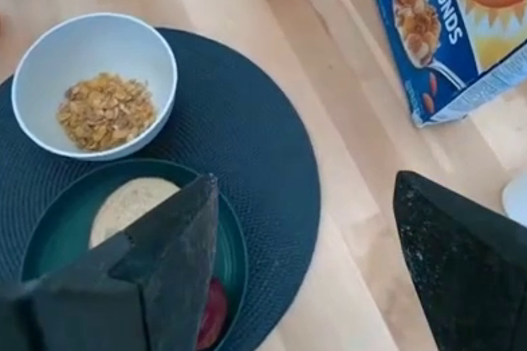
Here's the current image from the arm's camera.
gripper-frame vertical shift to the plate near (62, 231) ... Down: 17.8 cm.
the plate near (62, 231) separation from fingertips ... 36.4 cm.
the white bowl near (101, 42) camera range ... 44.9 cm.
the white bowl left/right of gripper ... Left.
